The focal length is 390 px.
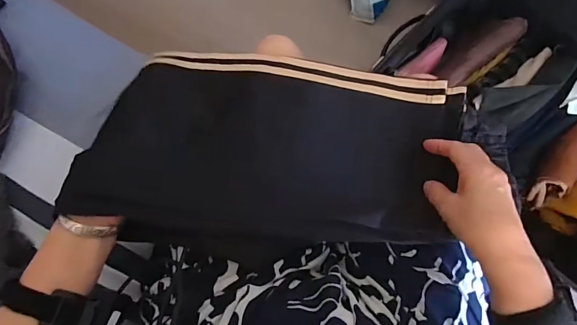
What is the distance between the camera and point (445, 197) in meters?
0.387

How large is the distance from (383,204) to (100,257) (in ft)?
1.008

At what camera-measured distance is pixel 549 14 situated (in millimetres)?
855

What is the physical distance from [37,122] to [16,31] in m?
0.156

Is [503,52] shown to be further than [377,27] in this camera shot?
No

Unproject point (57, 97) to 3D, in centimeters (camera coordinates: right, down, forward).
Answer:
(-33.9, -9.5, 57.0)

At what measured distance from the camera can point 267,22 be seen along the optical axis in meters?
1.282

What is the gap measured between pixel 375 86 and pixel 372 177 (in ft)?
0.359

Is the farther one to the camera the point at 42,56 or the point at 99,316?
the point at 42,56

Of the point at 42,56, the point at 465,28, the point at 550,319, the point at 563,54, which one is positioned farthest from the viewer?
the point at 465,28

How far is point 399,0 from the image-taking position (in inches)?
43.45

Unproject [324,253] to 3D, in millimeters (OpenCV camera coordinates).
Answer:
(44, 110, 472)

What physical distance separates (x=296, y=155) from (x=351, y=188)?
0.074 meters

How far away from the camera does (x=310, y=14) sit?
1.222 meters

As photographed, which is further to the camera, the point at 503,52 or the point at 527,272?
the point at 503,52

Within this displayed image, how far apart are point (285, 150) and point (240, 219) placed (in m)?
0.094

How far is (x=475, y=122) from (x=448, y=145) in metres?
0.086

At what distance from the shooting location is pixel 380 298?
16.69 inches

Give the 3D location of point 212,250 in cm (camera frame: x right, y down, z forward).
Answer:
(-8.3, 9.6, 42.6)

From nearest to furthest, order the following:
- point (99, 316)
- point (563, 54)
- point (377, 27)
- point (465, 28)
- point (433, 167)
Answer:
point (99, 316)
point (433, 167)
point (563, 54)
point (465, 28)
point (377, 27)

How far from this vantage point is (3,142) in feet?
1.665

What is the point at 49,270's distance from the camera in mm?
365

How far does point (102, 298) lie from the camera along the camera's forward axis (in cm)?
40.3
